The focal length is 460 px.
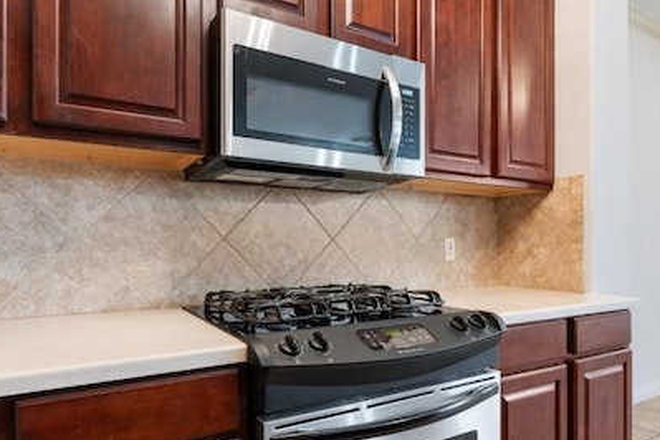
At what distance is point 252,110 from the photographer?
1349 millimetres

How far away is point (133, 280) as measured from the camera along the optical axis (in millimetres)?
1489

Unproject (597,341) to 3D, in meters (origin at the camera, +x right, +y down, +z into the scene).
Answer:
(1.06, 0.49, 1.91)

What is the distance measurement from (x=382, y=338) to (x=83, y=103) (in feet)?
3.24

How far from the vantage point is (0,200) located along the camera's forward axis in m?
1.30

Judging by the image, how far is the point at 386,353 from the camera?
117cm

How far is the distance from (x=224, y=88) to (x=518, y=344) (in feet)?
4.23

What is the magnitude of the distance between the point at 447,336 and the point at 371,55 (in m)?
0.95

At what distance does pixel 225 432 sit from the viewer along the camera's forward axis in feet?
3.31

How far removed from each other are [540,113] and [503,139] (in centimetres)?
32

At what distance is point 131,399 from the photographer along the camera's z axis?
89 cm

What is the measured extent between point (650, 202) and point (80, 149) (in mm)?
3862

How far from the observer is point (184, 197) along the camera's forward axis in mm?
1600

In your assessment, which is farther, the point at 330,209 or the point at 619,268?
the point at 619,268

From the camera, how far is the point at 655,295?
143 inches

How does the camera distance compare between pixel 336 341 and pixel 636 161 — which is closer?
pixel 336 341

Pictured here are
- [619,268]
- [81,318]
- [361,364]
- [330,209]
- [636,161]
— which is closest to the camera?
[361,364]

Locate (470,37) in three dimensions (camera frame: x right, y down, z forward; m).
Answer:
(0.57, -0.75, 2.01)

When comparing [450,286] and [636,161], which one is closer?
[450,286]

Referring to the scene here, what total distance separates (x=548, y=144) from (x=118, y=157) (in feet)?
6.32

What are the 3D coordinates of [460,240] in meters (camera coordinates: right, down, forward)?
(0.66, 0.11, 2.42)

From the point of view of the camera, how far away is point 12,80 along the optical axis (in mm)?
1079

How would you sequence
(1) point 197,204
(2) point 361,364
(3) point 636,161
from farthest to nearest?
(3) point 636,161, (1) point 197,204, (2) point 361,364
